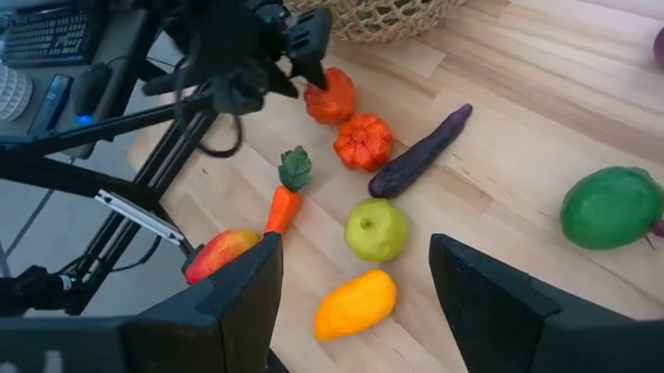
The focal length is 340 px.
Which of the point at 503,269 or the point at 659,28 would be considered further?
the point at 659,28

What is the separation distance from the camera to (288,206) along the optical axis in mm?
477

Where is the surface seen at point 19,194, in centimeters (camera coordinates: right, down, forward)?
(-255.4, 4.2, 274.0)

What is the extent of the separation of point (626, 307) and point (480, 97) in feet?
0.88

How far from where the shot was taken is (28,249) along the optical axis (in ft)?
8.05

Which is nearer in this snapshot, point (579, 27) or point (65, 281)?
point (579, 27)

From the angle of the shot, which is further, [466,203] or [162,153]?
[162,153]

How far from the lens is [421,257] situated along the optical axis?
408 mm

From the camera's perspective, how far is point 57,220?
2.37 meters

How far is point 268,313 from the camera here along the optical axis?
3.36 inches

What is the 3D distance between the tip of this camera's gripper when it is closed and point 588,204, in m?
0.30

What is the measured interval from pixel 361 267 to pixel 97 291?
0.56 meters

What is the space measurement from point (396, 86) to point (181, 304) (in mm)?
469

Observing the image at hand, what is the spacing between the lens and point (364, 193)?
0.46 metres

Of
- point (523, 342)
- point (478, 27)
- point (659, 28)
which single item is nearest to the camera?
point (523, 342)

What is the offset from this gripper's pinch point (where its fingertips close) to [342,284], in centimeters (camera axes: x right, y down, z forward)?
(0.7, 10.7, 33.3)

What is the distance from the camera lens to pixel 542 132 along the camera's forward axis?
385 millimetres

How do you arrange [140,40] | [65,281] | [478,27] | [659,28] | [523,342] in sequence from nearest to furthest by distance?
[523,342] → [659,28] → [478,27] → [65,281] → [140,40]

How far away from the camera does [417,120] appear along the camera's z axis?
0.45m

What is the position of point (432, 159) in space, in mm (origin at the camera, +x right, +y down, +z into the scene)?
(127, -37, 415)

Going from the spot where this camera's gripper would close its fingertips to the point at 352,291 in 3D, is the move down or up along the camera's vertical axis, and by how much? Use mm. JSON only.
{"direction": "down", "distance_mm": 100}

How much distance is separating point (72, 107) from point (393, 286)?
0.78 m

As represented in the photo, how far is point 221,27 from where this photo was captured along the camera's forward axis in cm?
27.0

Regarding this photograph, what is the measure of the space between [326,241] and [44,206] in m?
2.96

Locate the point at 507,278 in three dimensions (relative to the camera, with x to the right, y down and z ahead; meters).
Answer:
(0.039, 0.019, 0.073)

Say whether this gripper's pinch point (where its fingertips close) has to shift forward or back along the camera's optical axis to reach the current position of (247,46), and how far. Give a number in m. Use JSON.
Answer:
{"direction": "forward", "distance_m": 0.226}

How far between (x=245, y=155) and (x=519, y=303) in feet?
1.80
